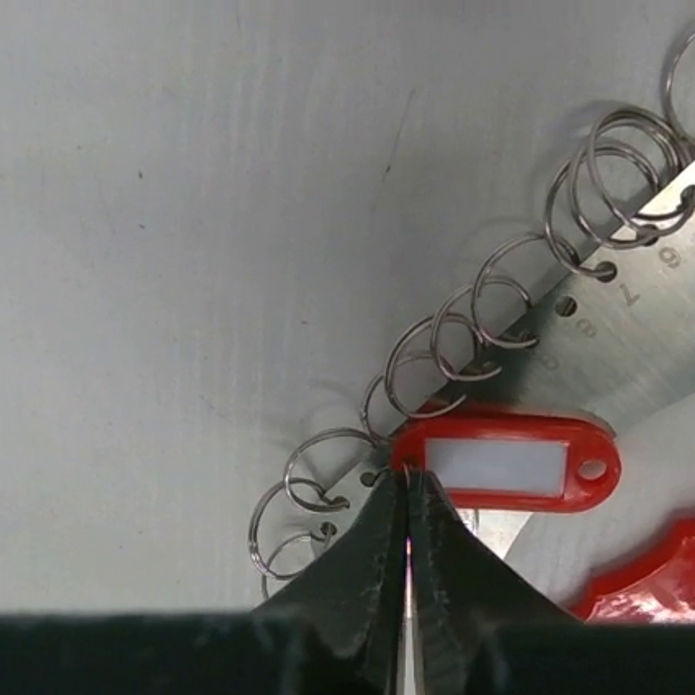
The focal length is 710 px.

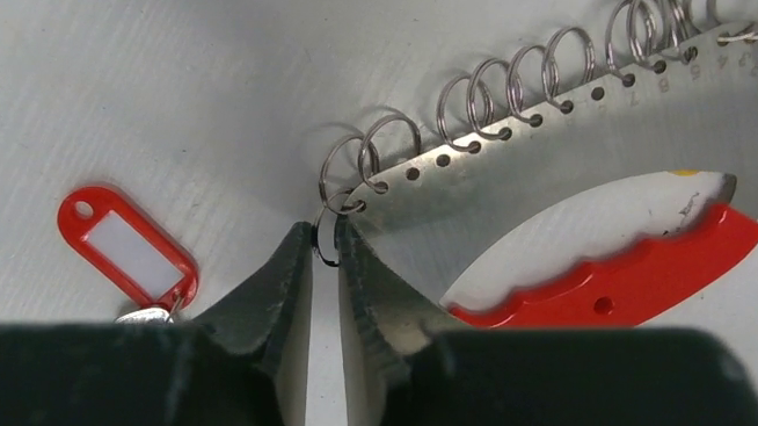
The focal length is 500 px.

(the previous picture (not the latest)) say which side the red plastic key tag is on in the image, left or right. right
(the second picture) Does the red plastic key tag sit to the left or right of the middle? left
